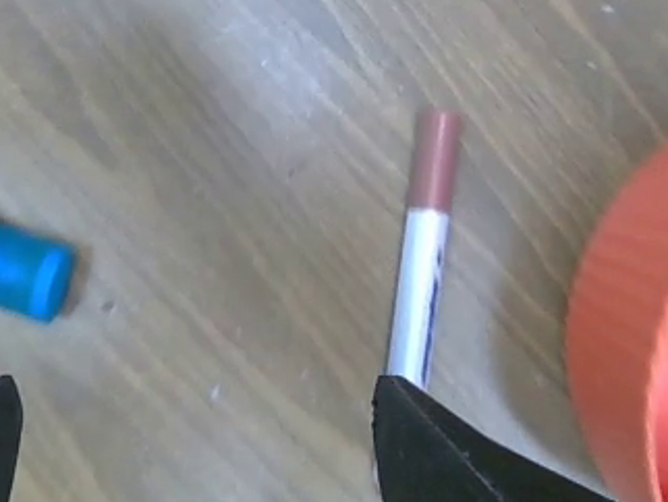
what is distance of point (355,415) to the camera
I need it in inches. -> Looks like 10.5 inches.
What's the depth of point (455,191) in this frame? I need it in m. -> About 0.263 meters.
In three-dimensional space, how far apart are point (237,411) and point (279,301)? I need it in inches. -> ~1.5 inches
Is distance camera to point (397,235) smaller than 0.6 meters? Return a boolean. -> true
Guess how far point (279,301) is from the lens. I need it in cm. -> About 26.5 centimeters.
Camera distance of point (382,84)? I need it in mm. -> I'd estimate 262 millimeters.
